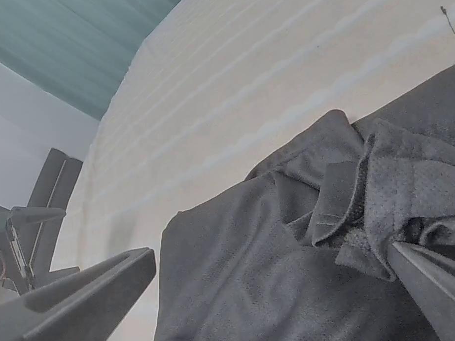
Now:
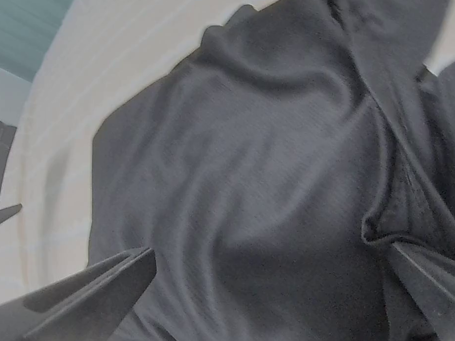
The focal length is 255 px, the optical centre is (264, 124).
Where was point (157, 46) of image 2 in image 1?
[234, 125]
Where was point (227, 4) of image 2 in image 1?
[315, 87]
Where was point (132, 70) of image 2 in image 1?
[206, 147]
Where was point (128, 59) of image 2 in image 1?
[201, 133]
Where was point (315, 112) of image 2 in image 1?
hidden
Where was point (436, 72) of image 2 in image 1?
out of view
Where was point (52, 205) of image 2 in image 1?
hidden
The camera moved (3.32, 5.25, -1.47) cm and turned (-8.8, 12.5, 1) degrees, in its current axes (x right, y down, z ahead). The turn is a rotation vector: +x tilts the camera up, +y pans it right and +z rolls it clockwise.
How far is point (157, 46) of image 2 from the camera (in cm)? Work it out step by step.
Same point in image 1: (234, 125)
Lens distortion: too large to triangulate
Depth: about 28.6 cm
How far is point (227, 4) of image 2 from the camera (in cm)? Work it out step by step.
Same point in image 1: (315, 87)
Lens distortion: too large to triangulate
Depth: about 24.4 cm
